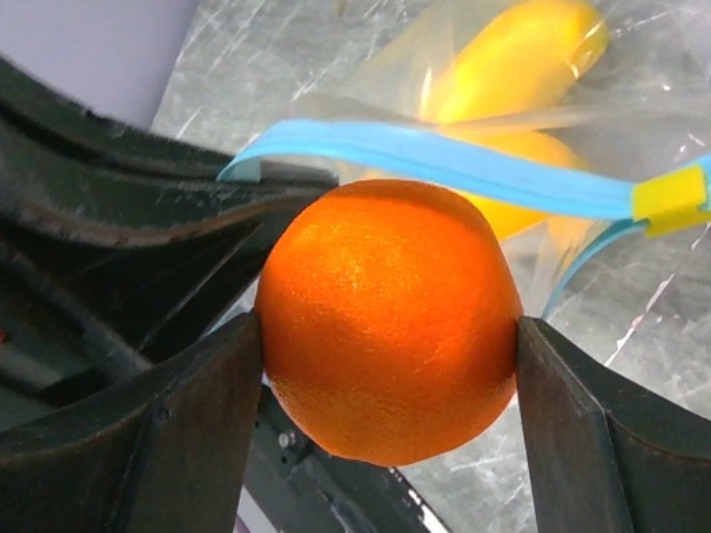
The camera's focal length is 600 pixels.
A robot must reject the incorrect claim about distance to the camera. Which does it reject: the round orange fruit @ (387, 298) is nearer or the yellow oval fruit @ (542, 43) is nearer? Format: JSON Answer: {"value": "the yellow oval fruit is nearer"}
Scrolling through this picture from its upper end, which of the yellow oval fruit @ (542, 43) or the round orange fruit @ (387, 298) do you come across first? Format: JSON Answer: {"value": "the yellow oval fruit"}
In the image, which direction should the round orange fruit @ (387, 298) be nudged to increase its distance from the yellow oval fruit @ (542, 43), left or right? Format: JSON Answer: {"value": "left"}
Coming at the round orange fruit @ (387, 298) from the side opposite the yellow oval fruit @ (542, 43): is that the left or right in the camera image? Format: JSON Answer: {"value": "left"}
